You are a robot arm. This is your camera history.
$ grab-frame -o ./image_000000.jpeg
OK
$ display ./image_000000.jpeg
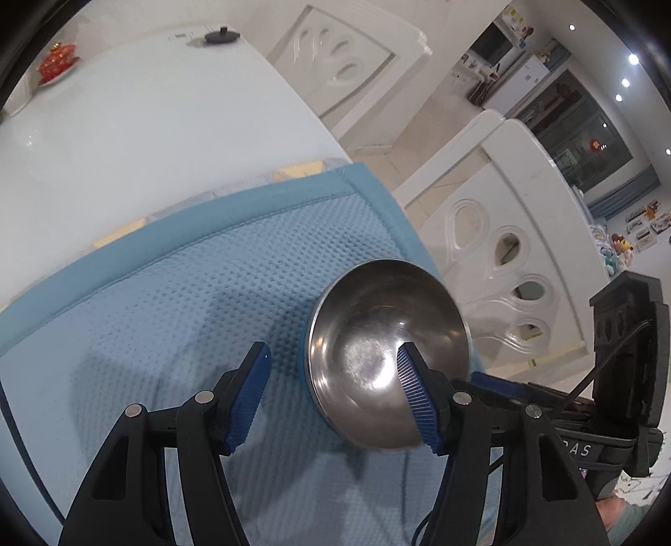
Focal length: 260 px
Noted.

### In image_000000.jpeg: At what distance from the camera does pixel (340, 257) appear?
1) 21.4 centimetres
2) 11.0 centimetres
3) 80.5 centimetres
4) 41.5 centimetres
1

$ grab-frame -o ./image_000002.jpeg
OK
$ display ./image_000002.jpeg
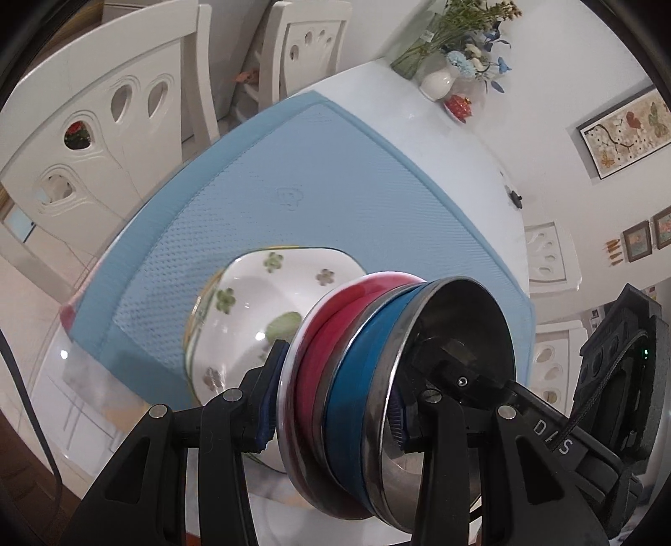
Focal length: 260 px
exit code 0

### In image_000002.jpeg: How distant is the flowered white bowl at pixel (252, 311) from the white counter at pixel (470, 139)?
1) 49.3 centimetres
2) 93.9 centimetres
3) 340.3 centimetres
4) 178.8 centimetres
2

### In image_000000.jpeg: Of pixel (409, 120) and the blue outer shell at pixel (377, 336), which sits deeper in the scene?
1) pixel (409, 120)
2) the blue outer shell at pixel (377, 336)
1

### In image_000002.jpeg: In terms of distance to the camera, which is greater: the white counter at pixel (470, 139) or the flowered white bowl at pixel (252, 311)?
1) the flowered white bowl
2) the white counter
2

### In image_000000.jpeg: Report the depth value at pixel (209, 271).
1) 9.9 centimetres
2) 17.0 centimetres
2

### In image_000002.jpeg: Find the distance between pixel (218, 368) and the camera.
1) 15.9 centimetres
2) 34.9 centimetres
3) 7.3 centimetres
1

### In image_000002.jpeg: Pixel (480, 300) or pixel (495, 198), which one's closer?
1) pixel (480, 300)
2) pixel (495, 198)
1

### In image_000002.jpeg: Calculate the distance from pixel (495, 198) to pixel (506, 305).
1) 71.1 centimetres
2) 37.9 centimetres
2

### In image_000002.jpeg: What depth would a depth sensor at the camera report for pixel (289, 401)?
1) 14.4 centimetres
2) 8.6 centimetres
2

